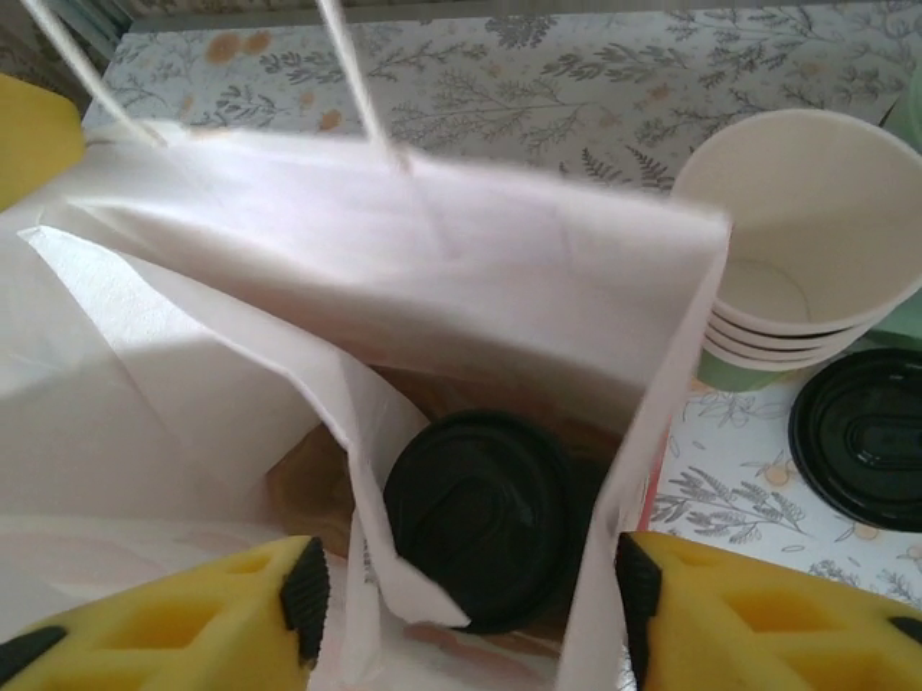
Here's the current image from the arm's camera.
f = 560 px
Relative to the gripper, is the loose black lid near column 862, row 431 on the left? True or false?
False.
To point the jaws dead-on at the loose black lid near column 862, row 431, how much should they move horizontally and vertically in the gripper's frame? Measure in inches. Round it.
right 8 / down 4
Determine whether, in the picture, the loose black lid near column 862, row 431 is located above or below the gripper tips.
Above.
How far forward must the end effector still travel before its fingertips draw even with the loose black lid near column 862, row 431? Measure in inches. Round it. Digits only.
7
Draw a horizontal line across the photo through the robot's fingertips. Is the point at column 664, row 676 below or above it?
Below.
